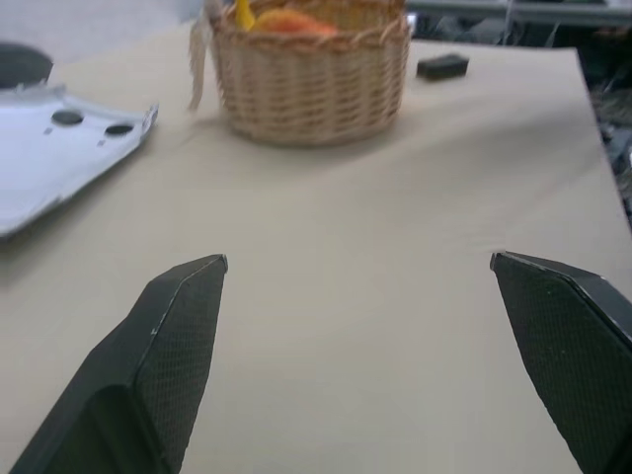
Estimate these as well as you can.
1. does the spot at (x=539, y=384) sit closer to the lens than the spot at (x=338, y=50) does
Yes
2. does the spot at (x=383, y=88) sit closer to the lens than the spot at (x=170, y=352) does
No
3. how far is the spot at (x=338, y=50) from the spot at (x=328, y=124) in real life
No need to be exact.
~6 cm
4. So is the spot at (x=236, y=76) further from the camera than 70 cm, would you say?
No
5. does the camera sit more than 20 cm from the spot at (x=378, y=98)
Yes
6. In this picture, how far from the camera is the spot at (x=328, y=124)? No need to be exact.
~34 cm
